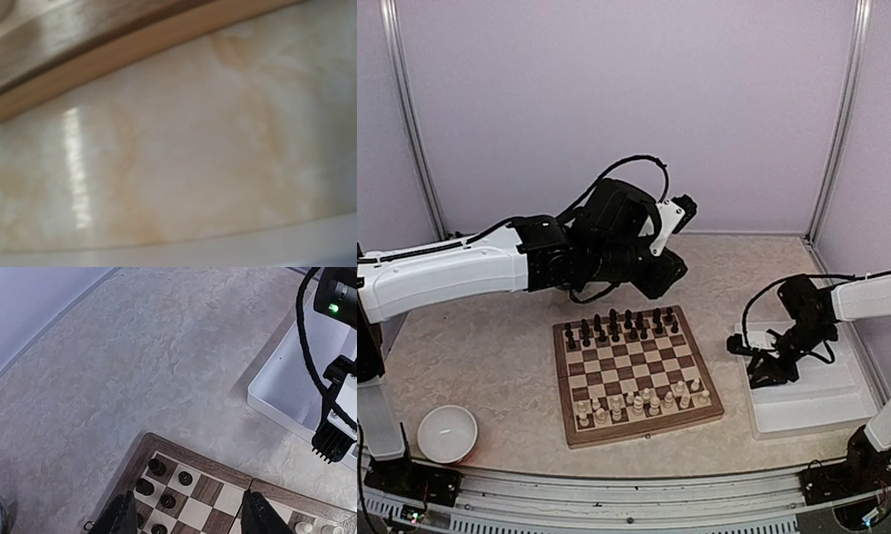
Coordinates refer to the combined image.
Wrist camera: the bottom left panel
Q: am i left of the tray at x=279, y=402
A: Yes
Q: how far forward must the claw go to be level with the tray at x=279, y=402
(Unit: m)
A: 0.25 m
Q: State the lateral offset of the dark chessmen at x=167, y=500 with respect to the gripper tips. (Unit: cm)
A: 2 cm to the left
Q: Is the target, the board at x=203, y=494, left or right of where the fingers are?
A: Right
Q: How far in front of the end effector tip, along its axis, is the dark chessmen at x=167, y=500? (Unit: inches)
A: 5 in
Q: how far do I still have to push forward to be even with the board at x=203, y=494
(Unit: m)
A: 0.14 m
